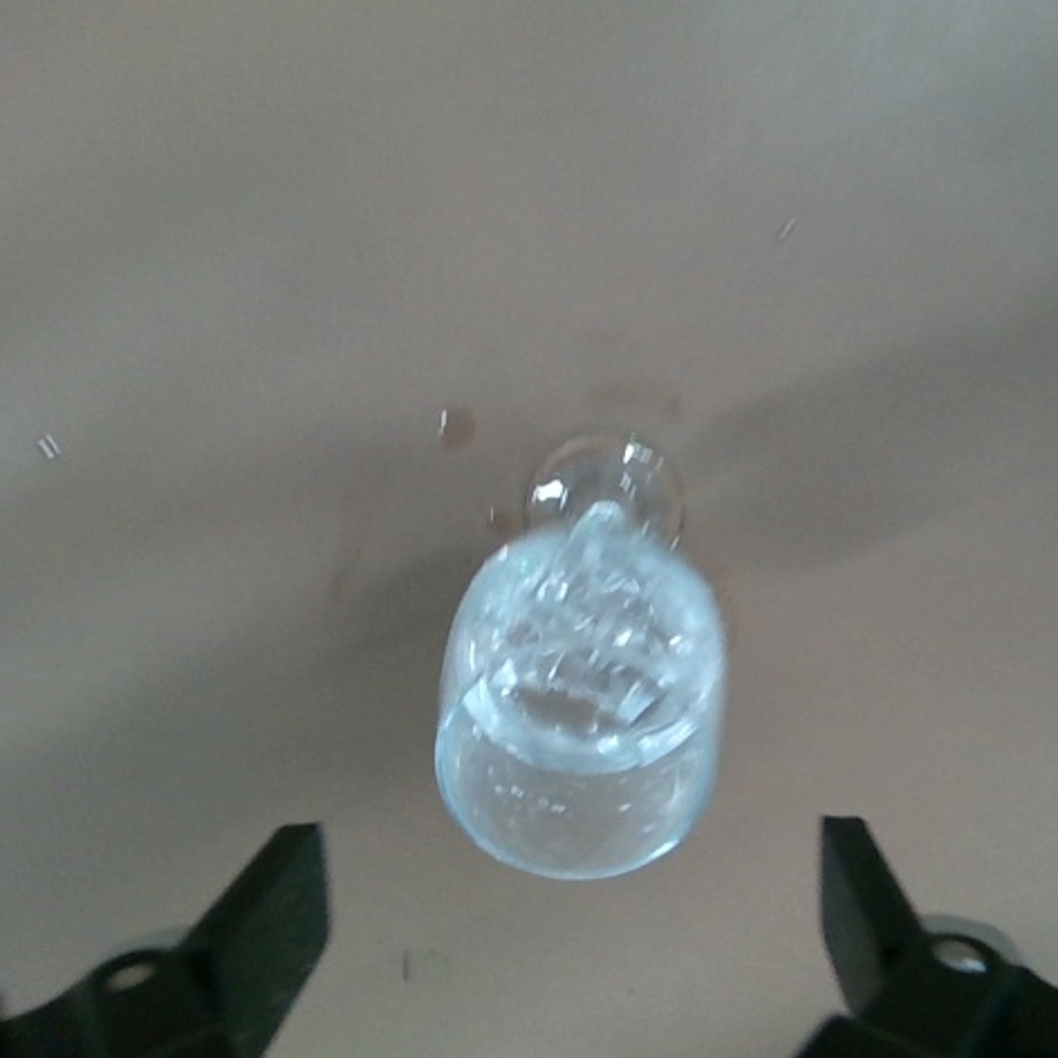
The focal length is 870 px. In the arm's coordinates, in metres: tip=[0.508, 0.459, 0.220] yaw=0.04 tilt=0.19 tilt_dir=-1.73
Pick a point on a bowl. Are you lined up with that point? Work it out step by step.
Bowl: at (574, 756)
Going straight down, the gripper lands at: (600, 658)
Offset right in the picture ≈ -0.007 m
Offset up in the picture ≈ -0.022 m
Picture right, in the arm's axes = (cos(yaw), sin(yaw)) = (cos(0.04), sin(0.04)) = (0.999, 0.040)
Picture up, in the arm's axes = (-sin(yaw), cos(yaw)) = (-0.040, 0.999)
Move = offset right · picture right + offset up · picture up = -0.007 · (0.999, 0.040) + (-0.022) · (-0.040, 0.999) = (-0.006, -0.022) m
Target = tip + move = (0.508, 0.459) + (-0.006, -0.022) = (0.502, 0.437) m
Distance to move = √((-0.006)² + (-0.022)²) = 0.023 m
Lined up (within 0.02 m)? 0.023 ≥ 0.02, so no
